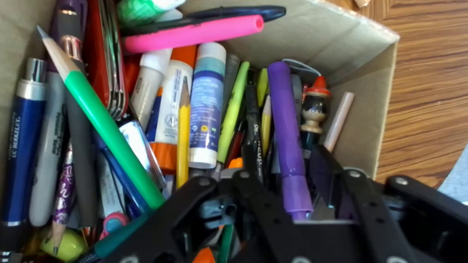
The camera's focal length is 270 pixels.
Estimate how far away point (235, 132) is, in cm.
21.4
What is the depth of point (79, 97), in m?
0.13
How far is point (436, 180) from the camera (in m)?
0.31
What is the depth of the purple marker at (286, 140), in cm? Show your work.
Physical size ≈ 1.7 cm
Edges: (275, 142), (299, 138)
Apparent size = sqrt((299 - 275)^2 + (142 - 138)^2) = 24 px
Distance = focal length * physical size / apparent size = 270 * 1.7 / 24 = 19.1 cm
